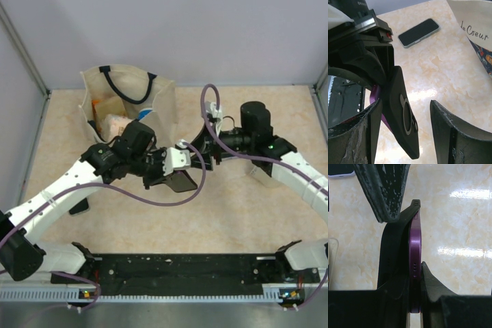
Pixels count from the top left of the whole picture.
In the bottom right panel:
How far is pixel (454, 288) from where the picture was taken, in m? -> approx. 0.332 m
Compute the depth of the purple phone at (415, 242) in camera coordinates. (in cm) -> approx. 9.0 cm
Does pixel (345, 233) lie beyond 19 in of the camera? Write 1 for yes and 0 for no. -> 0
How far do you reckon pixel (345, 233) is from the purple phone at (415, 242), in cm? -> approx. 31.7 cm
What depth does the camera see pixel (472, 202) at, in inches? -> approx. 12.5 in
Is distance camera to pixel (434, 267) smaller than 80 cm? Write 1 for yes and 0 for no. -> 1
